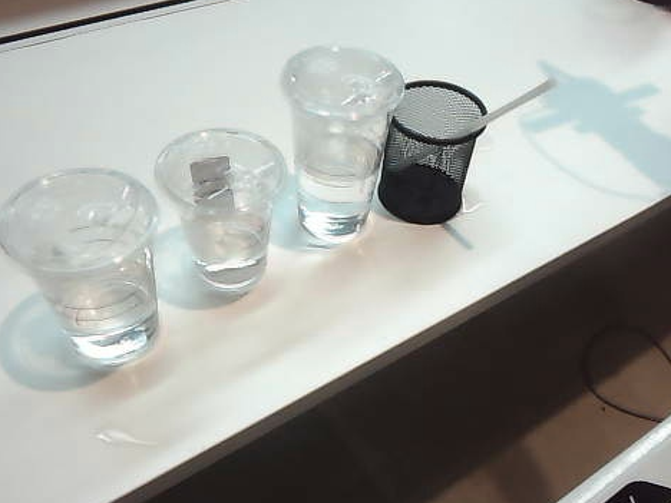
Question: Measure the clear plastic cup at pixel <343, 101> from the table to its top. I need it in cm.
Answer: It stands 14.9 cm high.

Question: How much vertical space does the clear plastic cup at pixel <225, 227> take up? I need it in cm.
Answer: It stands 10.8 cm high.

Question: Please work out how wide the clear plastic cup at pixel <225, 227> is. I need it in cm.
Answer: About 8.0 cm, judging by the image.

